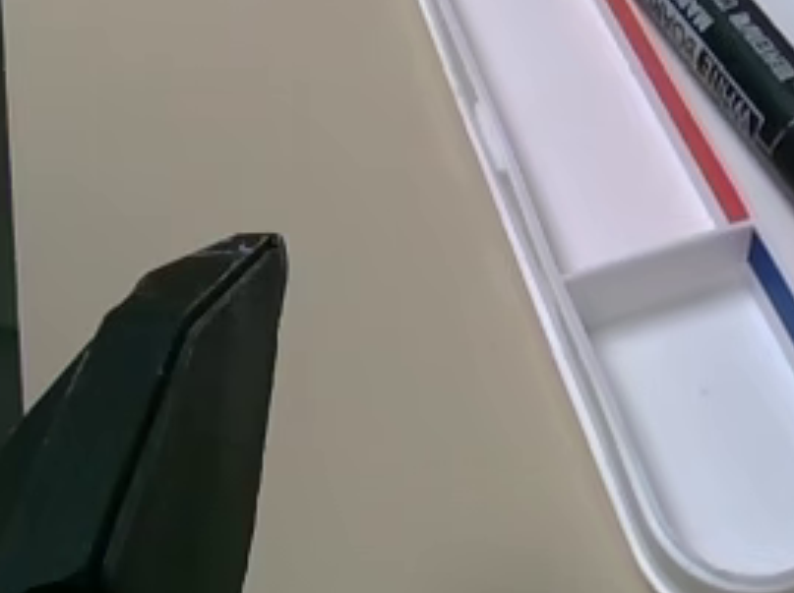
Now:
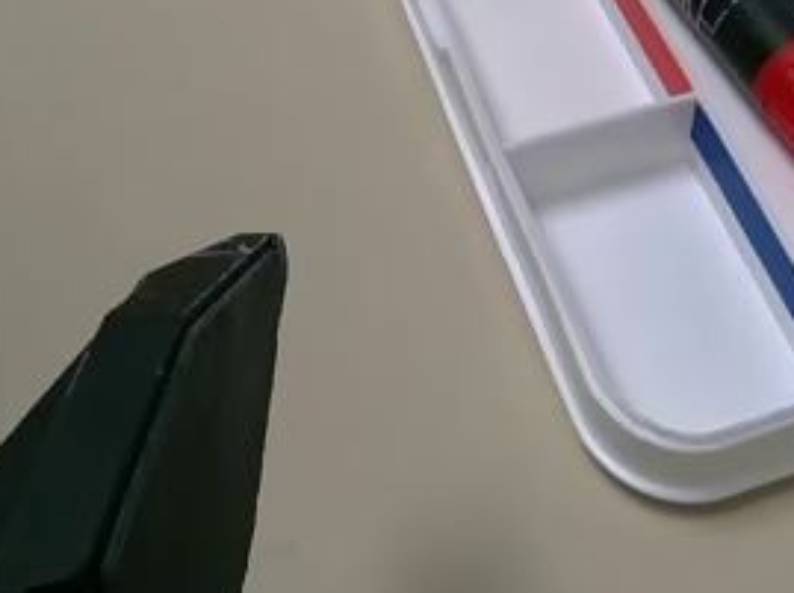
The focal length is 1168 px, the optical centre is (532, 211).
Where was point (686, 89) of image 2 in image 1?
[744, 216]
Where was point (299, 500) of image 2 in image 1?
out of view
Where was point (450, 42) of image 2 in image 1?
[509, 164]
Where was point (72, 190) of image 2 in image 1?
hidden
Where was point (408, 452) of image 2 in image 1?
[472, 583]
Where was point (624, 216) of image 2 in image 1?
[682, 342]
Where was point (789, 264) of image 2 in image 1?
out of view
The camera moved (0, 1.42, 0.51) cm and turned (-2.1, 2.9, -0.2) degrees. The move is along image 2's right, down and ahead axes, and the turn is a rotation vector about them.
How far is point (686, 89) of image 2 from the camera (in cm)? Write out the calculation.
In image 1: (744, 216)
Lens distortion: small
With the camera's turn undone = (744, 216) rotated by (2.1, -2.9, 0.2) degrees = (684, 174)
Shift in y = 174 - 89 = 85 px
Pixels from centre = 174 - 211 = -37 px
Depth = (focal length × move down - pixels from centre × move ahead) / shift = (1168 × 1.42 - (-37) × 0.51) / 85 = (1658.56 - (-18.87)) / 85 = 1677.43 / 85 = 19.7 cm
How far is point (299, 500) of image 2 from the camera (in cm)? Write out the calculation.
In image 1: out of view, so can't triangulate
Depth ≈ 16.7 cm
